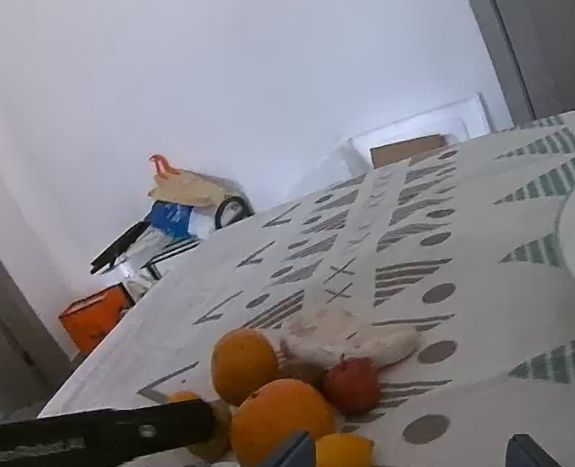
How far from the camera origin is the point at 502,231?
0.931ft

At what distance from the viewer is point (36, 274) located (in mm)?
2590

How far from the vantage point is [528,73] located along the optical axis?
57.86 inches

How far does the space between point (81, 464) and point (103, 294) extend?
239.3 cm

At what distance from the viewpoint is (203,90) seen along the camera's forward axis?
1.903 m

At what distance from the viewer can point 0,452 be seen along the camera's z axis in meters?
0.134

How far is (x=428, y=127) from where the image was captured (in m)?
1.654

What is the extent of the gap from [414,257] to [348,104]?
4.945ft

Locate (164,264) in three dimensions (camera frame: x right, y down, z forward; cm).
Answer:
(-48.4, 10.8, 207.1)

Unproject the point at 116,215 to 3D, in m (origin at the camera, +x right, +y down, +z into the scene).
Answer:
(-0.760, -0.097, 2.305)

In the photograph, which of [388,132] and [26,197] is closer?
[388,132]

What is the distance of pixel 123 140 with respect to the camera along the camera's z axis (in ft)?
6.961

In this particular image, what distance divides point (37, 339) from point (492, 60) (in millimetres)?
2444

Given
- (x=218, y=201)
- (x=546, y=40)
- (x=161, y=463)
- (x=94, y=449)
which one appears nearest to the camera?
(x=94, y=449)

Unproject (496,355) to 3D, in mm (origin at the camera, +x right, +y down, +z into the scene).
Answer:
(84, 49, 202)

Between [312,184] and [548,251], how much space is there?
1.482 meters

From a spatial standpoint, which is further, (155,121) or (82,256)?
(82,256)

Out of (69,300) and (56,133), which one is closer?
(56,133)

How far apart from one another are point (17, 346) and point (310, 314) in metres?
2.794

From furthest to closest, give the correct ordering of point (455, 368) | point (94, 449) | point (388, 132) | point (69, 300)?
point (69, 300), point (388, 132), point (455, 368), point (94, 449)

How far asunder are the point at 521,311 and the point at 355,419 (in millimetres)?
87

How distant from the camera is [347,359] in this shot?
0.227 metres

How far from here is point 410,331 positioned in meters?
0.238
